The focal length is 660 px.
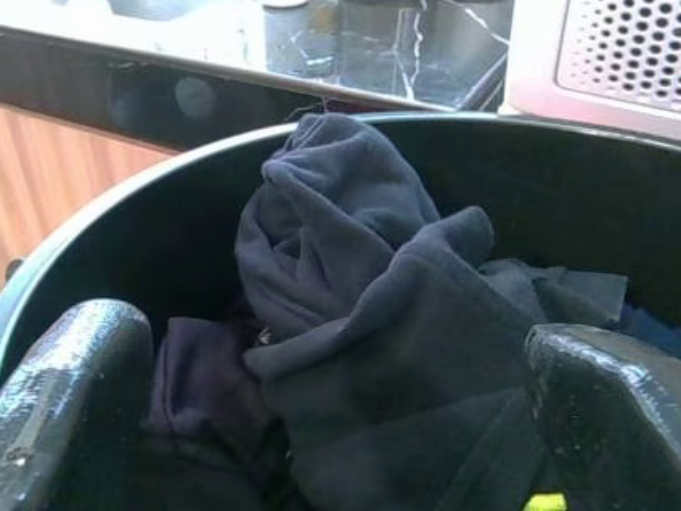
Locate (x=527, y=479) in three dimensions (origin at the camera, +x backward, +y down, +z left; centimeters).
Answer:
(-16.1, 5.5, -4.6)

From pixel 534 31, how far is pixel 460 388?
0.223m

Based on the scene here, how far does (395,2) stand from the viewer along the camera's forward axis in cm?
71.5

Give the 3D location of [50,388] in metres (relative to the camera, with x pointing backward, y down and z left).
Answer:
(-0.068, 0.015, 0.032)

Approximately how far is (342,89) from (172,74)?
0.632 ft

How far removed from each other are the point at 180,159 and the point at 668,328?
7.87 inches

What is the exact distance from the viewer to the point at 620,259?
0.287m

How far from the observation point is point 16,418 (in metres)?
0.063

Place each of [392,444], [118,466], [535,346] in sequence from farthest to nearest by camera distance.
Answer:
[392,444] → [535,346] → [118,466]

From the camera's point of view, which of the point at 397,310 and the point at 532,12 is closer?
the point at 397,310

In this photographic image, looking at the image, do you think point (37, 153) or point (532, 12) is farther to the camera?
point (37, 153)

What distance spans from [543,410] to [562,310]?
13.9 centimetres

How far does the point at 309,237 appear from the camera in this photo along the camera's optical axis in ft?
0.694

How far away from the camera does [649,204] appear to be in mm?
274

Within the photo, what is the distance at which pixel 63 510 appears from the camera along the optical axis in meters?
0.060

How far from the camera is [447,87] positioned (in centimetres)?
51.2

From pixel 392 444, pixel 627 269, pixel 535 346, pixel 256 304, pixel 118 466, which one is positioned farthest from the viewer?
pixel 627 269

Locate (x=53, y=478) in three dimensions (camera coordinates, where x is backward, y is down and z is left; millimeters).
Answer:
(-59, 21, 28)

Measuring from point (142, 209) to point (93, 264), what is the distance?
31 mm

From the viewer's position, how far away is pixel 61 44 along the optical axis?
0.634 meters

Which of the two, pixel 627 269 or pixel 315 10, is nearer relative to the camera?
pixel 627 269

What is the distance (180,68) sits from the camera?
0.570 meters

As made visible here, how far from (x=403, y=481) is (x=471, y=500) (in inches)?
0.73
